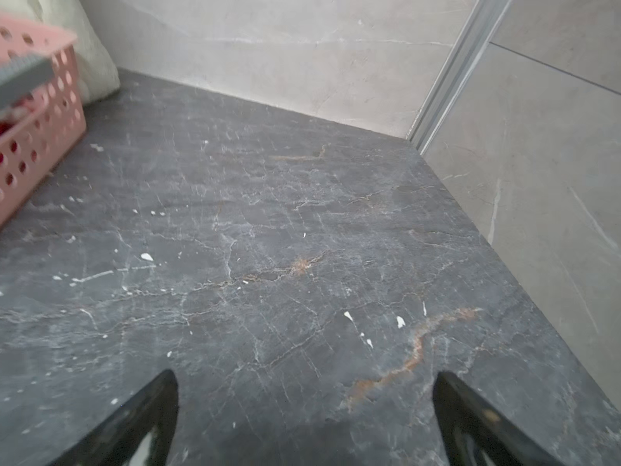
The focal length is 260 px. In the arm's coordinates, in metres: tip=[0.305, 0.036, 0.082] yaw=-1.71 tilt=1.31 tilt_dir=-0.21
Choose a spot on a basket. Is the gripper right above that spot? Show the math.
Basket: at (13, 162)
Spot straight below the gripper: (275, 437)
Offset right in the image ≈ -0.201 m
Offset up in the image ≈ 0.124 m
Image right, in the arm's axes = (cos(yaw), sin(yaw)) = (cos(-1.71), sin(-1.71)) = (-0.139, -0.990)
Image up, in the arm's axes = (-sin(yaw), cos(yaw)) = (0.990, -0.139)
Move = offset right × image right + offset up × image up = -0.201 × (-0.139, -0.990) + 0.124 × (0.990, -0.139) = (0.151, 0.182) m
Goal = tip + move = (0.305, 0.036) + (0.151, 0.182) = (0.456, 0.218) m
Length of the move = √(0.151² + 0.182²) = 0.236 m
Lined up (within 0.02 m)? 0.236 ≥ 0.02, so no
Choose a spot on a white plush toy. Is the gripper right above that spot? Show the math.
White plush toy: at (89, 61)
Spot straight below the gripper: (275, 437)
Offset right in the image ≈ -0.235 m
Offset up in the image ≈ 0.273 m
Image right, in the arm's axes = (cos(yaw), sin(yaw)) = (cos(-1.71), sin(-1.71)) = (-0.139, -0.990)
Image up, in the arm's axes = (-sin(yaw), cos(yaw)) = (0.990, -0.139)
Move = offset right × image right + offset up × image up = -0.235 × (-0.139, -0.990) + 0.273 × (0.990, -0.139) = (0.303, 0.195) m
Goal = tip + move = (0.305, 0.036) + (0.303, 0.195) = (0.608, 0.231) m
Length of the move = √(0.303² + 0.195²) = 0.360 m
Lined up (within 0.02 m)? 0.360 ≥ 0.02, so no
